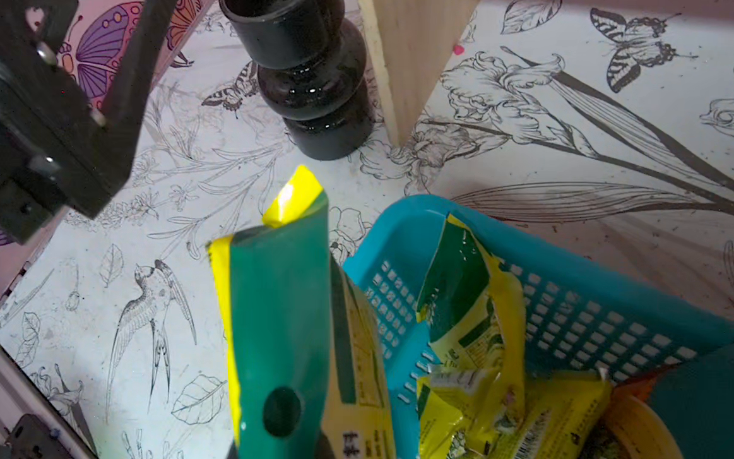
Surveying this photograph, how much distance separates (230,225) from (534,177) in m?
0.29

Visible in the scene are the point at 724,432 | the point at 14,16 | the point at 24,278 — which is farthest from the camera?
the point at 24,278

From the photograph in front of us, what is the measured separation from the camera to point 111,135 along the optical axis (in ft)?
0.40

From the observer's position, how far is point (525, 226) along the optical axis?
390 mm

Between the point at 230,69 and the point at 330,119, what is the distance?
22.7 cm

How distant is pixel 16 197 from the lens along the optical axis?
0.378ft

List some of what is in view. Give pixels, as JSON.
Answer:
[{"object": "fertilizer bag", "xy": [279, 342]}]

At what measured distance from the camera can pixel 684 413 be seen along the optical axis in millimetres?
202

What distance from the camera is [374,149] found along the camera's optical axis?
0.45 meters

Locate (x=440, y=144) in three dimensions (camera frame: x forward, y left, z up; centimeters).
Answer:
(43.6, -6.6, 7.8)

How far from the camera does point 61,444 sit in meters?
0.37

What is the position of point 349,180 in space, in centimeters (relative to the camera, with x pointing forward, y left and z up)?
(43.8, 2.1, 4.7)

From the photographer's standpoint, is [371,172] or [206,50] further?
[206,50]

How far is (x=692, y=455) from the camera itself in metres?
0.19

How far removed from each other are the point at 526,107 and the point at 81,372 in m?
0.51

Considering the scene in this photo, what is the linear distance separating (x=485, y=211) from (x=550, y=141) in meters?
0.08

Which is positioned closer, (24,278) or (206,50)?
(24,278)

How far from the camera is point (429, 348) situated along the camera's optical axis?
1.182 feet
